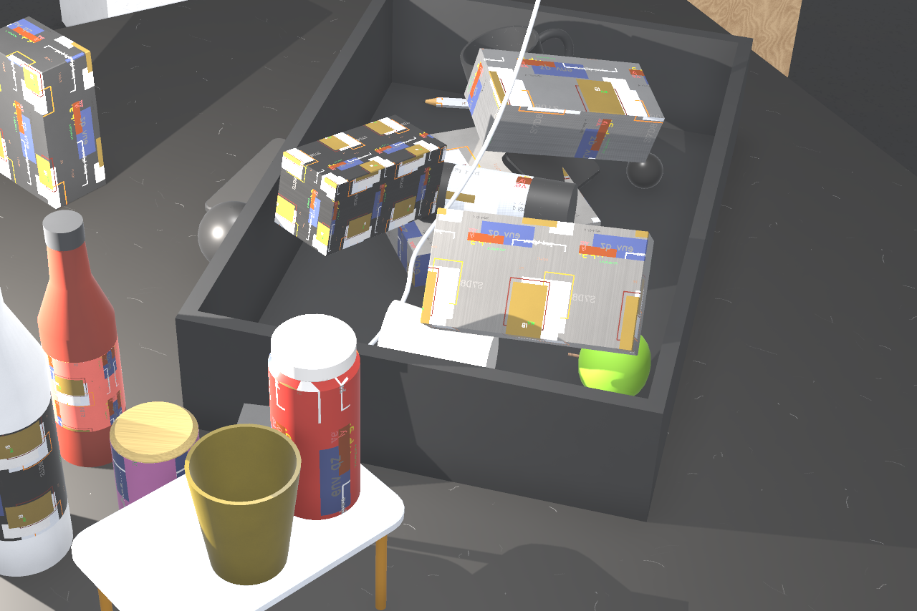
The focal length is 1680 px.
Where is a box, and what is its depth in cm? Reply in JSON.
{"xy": [359, 184], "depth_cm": 144.5}
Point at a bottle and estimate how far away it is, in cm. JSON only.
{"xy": [79, 346], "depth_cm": 131.3}
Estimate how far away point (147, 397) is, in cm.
146.3
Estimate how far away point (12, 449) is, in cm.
121.8
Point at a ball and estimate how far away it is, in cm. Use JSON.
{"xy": [645, 172], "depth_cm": 170.7}
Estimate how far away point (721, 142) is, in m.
1.59
